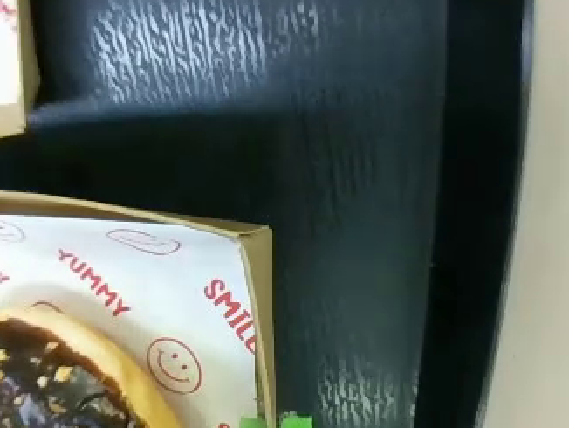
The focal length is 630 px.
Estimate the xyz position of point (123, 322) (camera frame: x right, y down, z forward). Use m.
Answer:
(-0.040, 0.026, 0.151)

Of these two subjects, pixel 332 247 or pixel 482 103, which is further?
pixel 332 247

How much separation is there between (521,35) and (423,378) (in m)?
0.131

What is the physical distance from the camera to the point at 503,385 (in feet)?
0.782

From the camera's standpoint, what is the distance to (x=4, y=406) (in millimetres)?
152

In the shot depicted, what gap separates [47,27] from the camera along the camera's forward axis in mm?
190

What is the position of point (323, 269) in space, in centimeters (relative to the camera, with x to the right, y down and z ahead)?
(1.4, 1.9, 21.8)

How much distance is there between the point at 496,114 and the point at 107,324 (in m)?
0.125

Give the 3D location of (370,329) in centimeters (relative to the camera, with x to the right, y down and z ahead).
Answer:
(3.1, 4.1, 22.6)

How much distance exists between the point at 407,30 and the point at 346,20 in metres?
0.019

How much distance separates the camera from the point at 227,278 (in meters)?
0.143

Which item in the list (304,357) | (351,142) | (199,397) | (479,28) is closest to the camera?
(199,397)

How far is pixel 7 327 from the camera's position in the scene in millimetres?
152

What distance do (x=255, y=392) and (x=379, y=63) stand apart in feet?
0.353

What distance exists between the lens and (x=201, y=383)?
153mm

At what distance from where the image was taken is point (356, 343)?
228mm

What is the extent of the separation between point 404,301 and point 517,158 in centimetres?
7.0

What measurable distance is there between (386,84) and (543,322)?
11.1 centimetres

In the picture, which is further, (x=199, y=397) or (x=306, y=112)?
(x=306, y=112)

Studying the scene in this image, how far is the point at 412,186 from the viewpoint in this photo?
0.682ft

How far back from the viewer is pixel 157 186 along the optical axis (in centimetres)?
20.8

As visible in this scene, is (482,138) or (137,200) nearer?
(482,138)

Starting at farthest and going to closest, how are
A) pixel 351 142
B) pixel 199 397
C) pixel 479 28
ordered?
pixel 351 142 → pixel 479 28 → pixel 199 397
